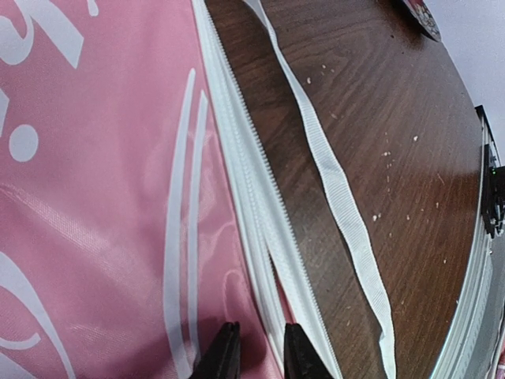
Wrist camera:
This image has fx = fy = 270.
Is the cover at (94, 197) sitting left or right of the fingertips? left
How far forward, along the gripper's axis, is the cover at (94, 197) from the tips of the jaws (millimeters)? around 6 millimeters
